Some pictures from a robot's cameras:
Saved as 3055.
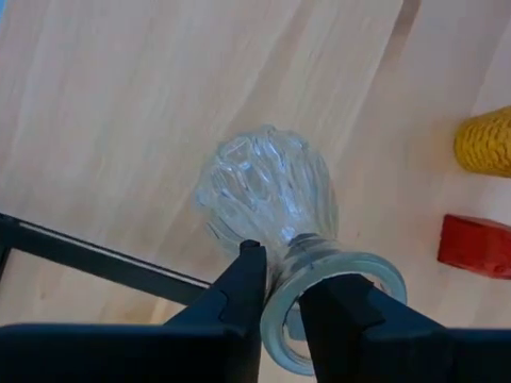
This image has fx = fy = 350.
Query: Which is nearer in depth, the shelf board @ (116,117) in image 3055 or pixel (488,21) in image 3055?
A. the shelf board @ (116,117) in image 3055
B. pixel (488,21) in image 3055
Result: A
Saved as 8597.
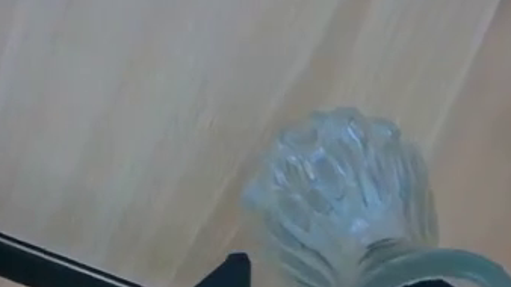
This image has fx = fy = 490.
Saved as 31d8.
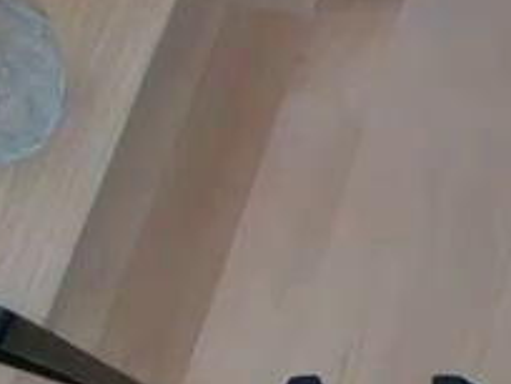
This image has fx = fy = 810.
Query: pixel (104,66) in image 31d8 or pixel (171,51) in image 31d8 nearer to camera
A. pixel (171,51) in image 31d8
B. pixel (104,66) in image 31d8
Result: B
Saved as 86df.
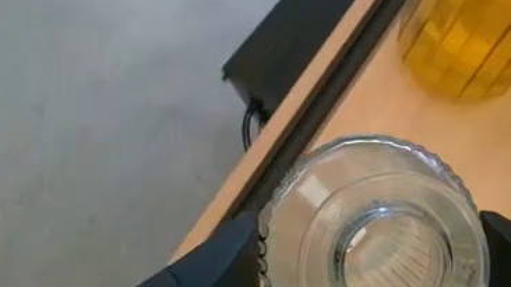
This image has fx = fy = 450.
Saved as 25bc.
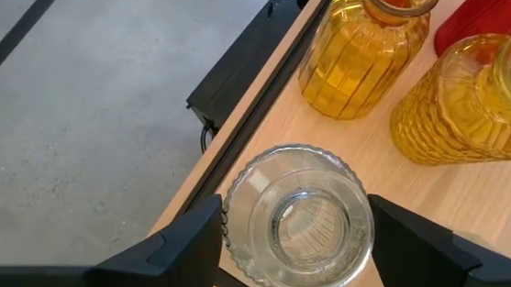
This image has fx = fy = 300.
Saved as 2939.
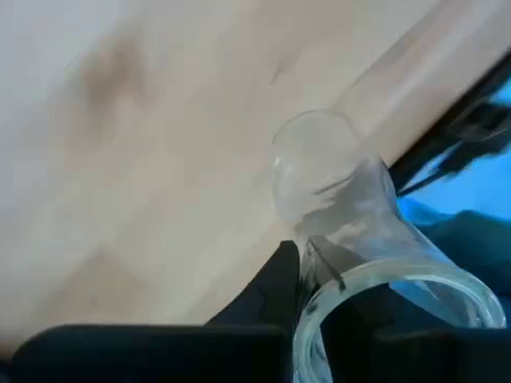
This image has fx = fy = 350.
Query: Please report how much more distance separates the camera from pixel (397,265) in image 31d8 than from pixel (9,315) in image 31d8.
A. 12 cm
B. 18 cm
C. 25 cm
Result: B
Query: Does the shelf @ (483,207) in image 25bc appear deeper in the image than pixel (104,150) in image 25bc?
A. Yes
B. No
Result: B
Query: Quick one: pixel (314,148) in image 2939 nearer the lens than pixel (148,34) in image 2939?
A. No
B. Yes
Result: A
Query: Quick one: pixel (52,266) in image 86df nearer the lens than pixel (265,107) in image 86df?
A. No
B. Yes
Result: A
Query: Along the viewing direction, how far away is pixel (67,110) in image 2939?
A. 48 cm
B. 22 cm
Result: B
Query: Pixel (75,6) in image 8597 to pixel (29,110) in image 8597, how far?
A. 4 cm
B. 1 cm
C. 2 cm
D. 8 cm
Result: A
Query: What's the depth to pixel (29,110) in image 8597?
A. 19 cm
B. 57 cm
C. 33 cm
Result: A
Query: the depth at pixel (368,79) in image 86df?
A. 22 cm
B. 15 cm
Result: A
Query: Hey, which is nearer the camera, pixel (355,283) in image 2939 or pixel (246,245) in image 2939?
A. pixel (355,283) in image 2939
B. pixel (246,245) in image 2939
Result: A
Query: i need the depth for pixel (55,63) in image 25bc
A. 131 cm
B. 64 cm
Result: A
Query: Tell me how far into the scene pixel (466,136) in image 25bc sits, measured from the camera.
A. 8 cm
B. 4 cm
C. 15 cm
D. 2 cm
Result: C
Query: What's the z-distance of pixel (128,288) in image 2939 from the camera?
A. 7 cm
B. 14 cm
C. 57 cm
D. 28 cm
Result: D
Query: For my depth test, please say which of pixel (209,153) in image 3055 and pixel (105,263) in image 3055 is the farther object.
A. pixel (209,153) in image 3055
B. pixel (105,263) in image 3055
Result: A
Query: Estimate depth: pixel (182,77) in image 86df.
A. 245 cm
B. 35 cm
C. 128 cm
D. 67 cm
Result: C
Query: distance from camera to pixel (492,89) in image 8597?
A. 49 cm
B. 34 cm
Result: B
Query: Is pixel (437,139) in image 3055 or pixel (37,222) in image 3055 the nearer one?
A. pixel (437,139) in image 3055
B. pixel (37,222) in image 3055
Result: B
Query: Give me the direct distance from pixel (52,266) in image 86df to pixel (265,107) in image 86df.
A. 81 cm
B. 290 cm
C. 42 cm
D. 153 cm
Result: A
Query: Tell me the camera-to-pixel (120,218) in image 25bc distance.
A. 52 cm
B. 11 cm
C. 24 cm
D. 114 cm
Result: D
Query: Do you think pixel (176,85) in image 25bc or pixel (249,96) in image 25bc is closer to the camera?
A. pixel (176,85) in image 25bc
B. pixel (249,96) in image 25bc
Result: B
